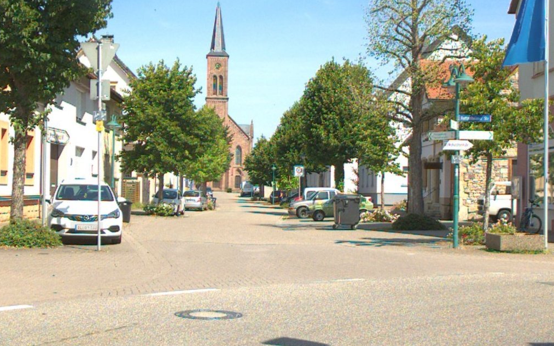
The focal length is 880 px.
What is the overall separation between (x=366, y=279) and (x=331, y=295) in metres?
2.30

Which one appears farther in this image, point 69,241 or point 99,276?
point 69,241

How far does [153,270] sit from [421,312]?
5.80 m

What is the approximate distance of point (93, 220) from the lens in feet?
66.1

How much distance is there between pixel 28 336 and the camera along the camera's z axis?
27.3 ft

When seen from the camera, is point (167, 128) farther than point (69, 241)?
Yes

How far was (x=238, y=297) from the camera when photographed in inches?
459

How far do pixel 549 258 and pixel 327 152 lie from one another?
3892 cm

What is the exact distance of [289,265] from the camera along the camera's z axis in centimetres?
1634

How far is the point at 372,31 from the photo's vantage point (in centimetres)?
3376

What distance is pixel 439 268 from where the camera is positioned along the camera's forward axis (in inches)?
643

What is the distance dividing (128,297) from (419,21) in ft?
86.1

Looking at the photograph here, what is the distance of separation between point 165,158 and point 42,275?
117ft

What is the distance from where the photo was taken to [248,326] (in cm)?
922

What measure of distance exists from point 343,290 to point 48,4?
1195 cm

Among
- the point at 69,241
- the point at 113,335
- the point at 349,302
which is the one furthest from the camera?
the point at 69,241

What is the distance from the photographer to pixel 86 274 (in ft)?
46.0

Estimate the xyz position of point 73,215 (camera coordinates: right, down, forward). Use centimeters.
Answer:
(-470, 92, 2022)

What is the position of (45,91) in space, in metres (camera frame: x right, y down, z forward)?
(-5.22, -1.75, 19.73)

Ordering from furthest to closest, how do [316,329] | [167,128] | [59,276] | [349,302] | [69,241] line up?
[167,128], [69,241], [59,276], [349,302], [316,329]

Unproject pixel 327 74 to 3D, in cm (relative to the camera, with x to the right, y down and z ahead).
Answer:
(335, -622, 5863)

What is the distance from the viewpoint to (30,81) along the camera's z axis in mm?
19479

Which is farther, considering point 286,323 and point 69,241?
point 69,241
